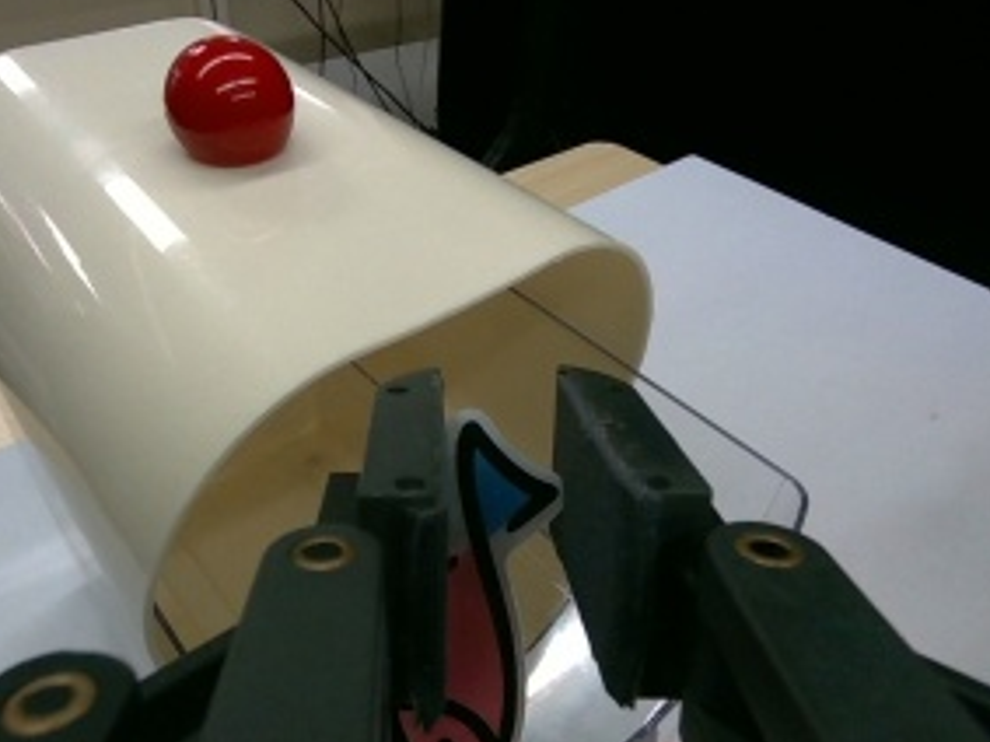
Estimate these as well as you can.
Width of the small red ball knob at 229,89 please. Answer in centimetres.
2.4 centimetres.
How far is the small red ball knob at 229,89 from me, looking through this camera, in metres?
0.147 metres.
